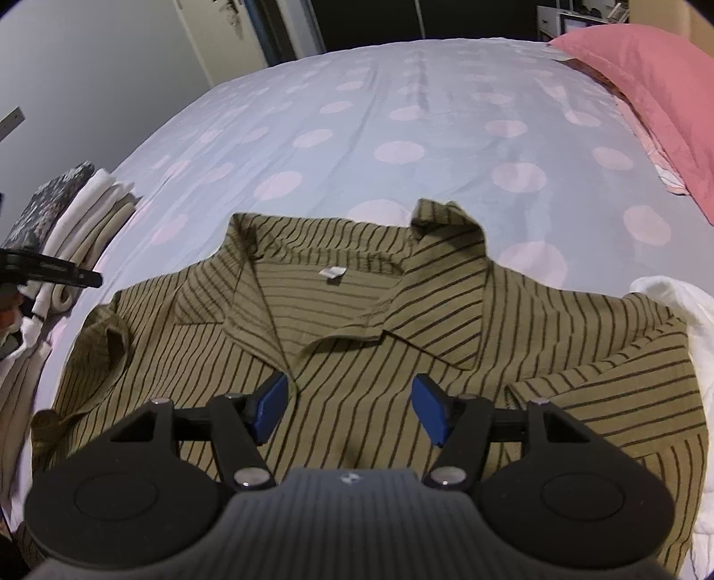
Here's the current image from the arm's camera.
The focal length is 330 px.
By how much does the camera's distance to the spot at pixel column 248, row 242 exceed its distance to the spot at pixel column 547, row 234? Give it in centimetres.
6.1 cm.
I want to know how far the spotted bed sheet seen at column 401, row 111 is from the camera. Give it in centimetres.
51.0 cm.
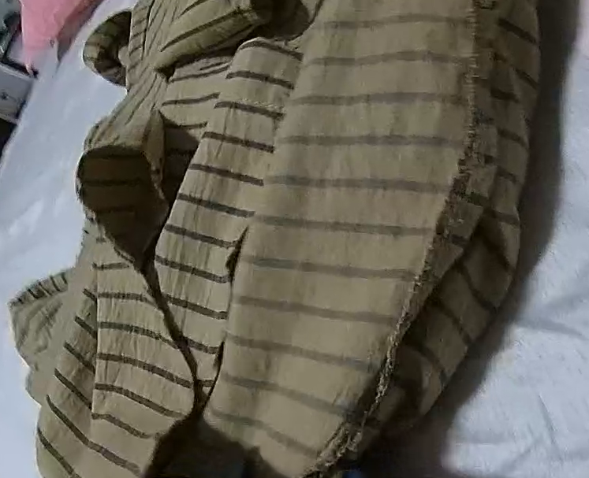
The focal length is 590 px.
By how much does the camera's distance to the spot at pixel column 9, row 211 exceed its distance to the spot at pixel column 534, row 45? Give it in centimetres.
76.3 cm.
I want to know how far the spot at pixel column 440, row 151 is from the camera. Give it in centimetres.
11.7 cm.
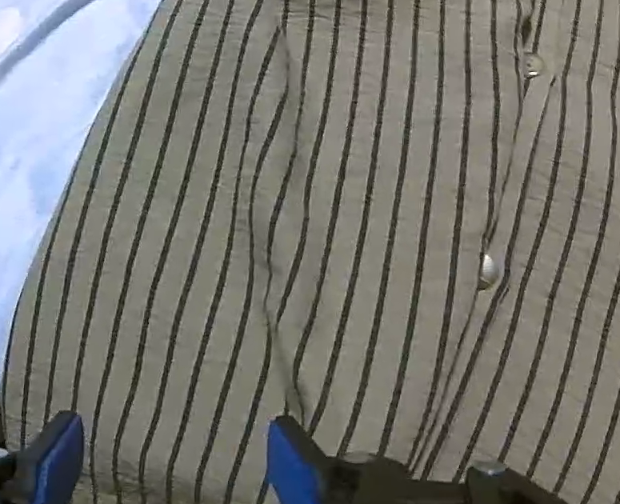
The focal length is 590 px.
By how much does the camera's distance to the spot at pixel column 66, row 84 exceed its distance to the spot at pixel column 479, row 199? Give it in centimetres.
4.6 cm.
I want to know how far the spot at pixel column 360, row 286 is from the camera. Give it in centimetres.
19.2 cm.
